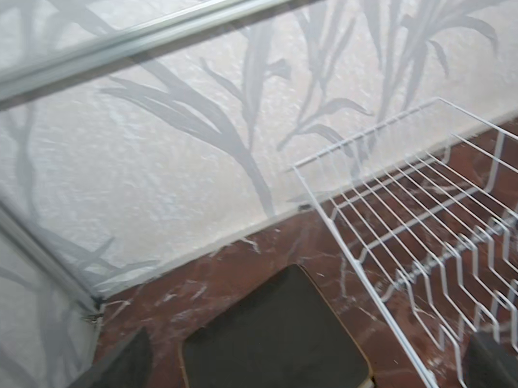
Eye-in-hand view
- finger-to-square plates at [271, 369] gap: 0.367 m.
